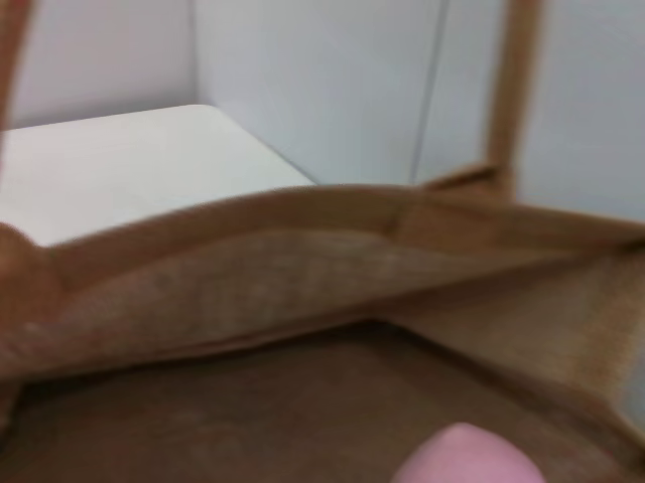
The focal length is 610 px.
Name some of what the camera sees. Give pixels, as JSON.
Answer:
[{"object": "peach", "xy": [466, 458]}]

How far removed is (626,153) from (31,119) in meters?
0.562

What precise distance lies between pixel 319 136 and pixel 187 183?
0.423 feet

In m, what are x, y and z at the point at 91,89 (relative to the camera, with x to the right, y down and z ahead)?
(-0.255, -0.165, 0.659)

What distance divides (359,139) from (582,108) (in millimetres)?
209

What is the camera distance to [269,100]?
616 mm

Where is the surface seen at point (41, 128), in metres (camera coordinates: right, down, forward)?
(-0.292, -0.117, 0.627)

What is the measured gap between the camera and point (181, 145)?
2.056 feet

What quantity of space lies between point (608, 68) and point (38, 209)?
0.427m

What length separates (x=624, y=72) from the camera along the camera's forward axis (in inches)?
12.41

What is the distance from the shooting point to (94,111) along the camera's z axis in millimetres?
673

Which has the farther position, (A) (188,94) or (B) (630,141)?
(A) (188,94)

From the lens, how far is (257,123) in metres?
0.647

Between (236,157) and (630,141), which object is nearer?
(630,141)

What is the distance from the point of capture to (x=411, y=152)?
1.521 feet

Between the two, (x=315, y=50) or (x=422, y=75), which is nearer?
(x=422, y=75)

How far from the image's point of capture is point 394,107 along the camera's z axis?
1.532 feet

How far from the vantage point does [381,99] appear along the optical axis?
1.564 feet
